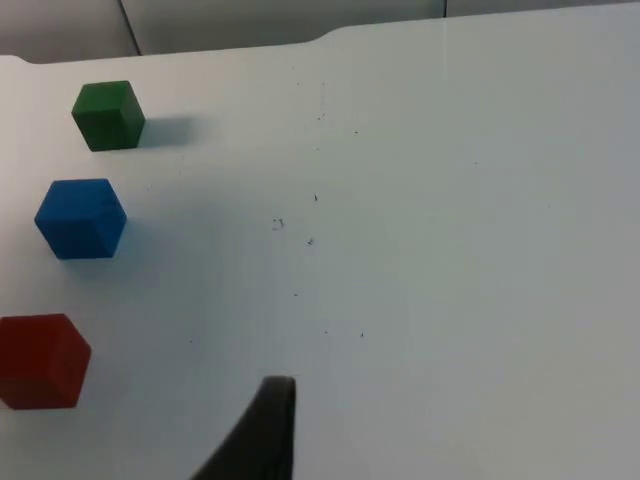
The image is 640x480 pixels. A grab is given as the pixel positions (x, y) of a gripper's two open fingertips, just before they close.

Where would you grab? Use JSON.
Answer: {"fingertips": [[77, 139], [147, 105]]}

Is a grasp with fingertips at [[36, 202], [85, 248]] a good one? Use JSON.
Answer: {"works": false, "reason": "slips"}

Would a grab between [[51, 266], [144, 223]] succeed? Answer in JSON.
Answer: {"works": false, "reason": "slips"}

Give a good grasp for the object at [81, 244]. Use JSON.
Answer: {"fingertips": [[43, 251], [132, 206]]}

